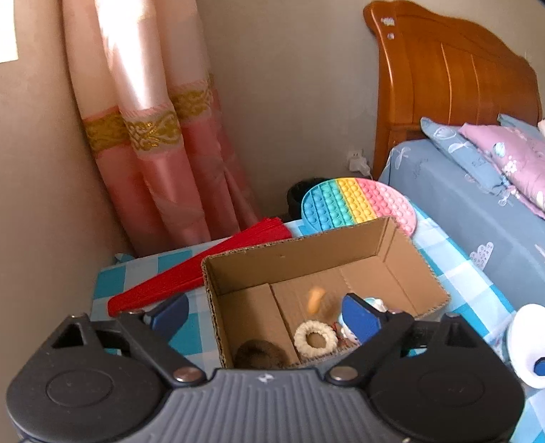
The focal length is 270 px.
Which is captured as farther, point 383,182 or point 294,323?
point 383,182

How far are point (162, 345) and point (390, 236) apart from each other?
30.1 cm

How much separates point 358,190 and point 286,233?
186 mm

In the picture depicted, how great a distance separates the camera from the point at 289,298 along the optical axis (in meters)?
0.307

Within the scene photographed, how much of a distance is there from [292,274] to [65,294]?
29.9 cm

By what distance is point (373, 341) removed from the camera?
0.073 m

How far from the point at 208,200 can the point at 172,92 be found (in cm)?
23.8

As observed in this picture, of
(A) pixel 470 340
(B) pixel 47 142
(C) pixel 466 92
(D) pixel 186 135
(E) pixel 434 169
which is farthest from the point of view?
(C) pixel 466 92

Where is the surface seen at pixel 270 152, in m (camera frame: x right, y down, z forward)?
(-0.009, -0.286, 1.077)

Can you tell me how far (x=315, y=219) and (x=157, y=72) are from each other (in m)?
0.324

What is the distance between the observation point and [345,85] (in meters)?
0.976

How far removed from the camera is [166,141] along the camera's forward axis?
352mm

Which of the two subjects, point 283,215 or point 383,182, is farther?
point 283,215

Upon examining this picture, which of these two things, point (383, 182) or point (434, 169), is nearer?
point (434, 169)

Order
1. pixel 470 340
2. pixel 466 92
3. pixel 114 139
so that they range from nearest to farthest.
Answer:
pixel 470 340, pixel 114 139, pixel 466 92

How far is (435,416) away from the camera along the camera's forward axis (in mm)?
37

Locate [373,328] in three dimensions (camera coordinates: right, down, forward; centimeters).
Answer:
(4.5, 4.6, 10.4)

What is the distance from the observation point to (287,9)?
2.465 feet

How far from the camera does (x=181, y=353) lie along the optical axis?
260 millimetres

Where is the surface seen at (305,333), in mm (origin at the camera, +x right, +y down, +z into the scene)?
(35, 116, 258)

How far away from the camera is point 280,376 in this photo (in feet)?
0.179

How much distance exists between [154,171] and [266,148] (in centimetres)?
73.3

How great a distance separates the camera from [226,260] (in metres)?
0.280
